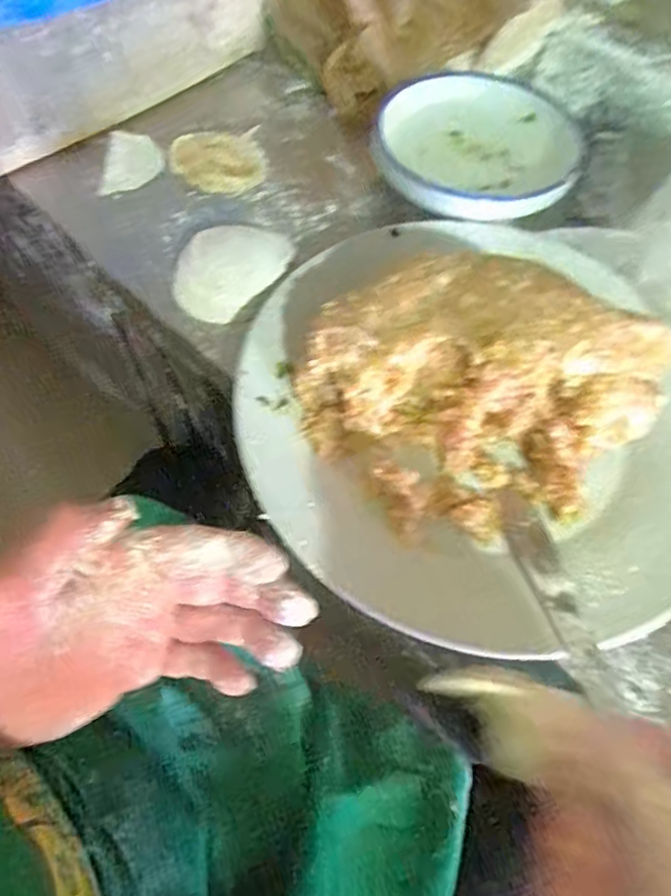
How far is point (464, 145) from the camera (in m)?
0.444
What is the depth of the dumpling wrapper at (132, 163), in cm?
50.1
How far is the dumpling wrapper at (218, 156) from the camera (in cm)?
50.3
